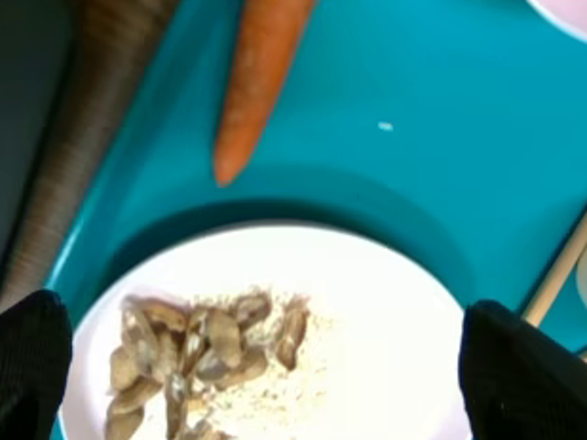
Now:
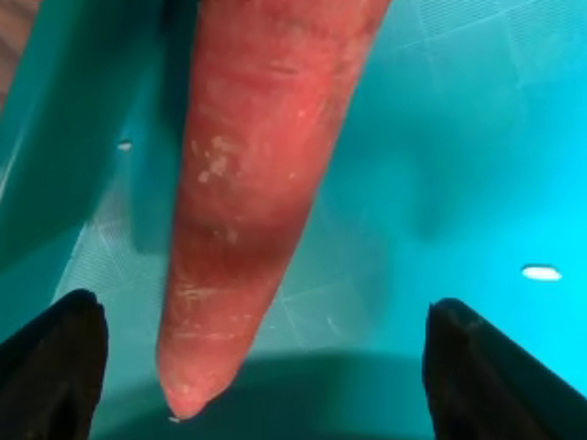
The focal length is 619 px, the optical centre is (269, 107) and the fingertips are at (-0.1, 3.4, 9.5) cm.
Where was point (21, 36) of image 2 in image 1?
[164, 9]
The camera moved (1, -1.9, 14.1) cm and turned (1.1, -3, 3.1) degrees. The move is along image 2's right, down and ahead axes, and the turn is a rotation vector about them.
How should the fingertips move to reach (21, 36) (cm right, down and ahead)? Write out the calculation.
Same point in image 1: (164, 9)
Lens distortion: small
With the camera's turn undone = (164, 9) rotated by (-1.1, 3, -3.1) degrees = (193, 27)
Disparity in x = 193 - 21 = 172 px
Pixels from centre = 193 - 269 = -76 px
Depth = (focal length × move right - pixels from centre × move ahead) / disparity = (619 × 1 - (-76) × 14.1) / 172 = (619 - (-1071.6)) / 172 = 1690.6 / 172 = 9.8 cm
Right of the camera = (x - centre x) × depth / focal length = (21 - 269) × 9.8 / 619 = -3.9 cm
Down from the camera = (y - centre y) × depth / focal length = (36 - 107) × 9.8 / 619 = -1.1 cm
From the fingertips = (right, down, depth) - fingertips = (-3.9, -1.1, 9.8) - (-0.1, 3.4, 9.5) = (-3.8, -4.5, 0.3) cm
Between the fingers? no
